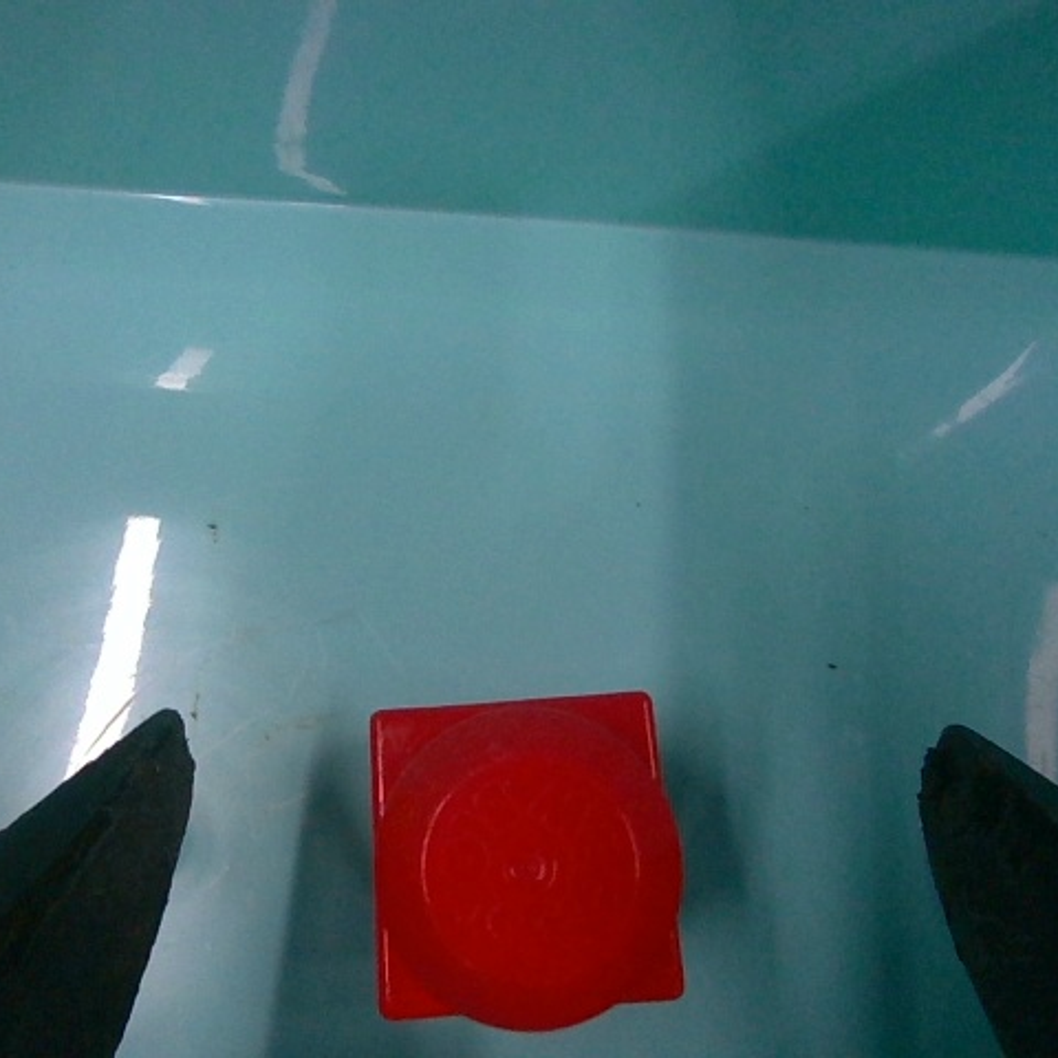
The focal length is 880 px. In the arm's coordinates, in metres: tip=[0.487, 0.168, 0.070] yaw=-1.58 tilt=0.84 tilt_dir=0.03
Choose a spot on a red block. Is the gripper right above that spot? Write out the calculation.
Red block: at (523, 862)
Where the gripper would land: (553, 751)
Gap right in the picture ~ -0.003 m
Gap up in the picture ~ -0.011 m
Picture right, in the arm's axes = (cos(yaw), sin(yaw)) = (cos(-1.58), sin(-1.58)) = (-0.009, -1.000)
Picture up, in the arm's axes = (-sin(yaw), cos(yaw)) = (1.000, -0.009)
Move = gap right * picture right + gap up * picture up = -0.003 * (-0.009, -1.000) + (-0.011) * (1.000, -0.009) = (-0.011, 0.003) m
Target = tip + move = (0.487, 0.168) + (-0.011, 0.003) = (0.476, 0.171) m
Distance to move = sqrt((-0.011)**2 + 0.003**2) = 0.011 m
Lined up (within 0.02 m)? 0.011 < 0.02, so yes
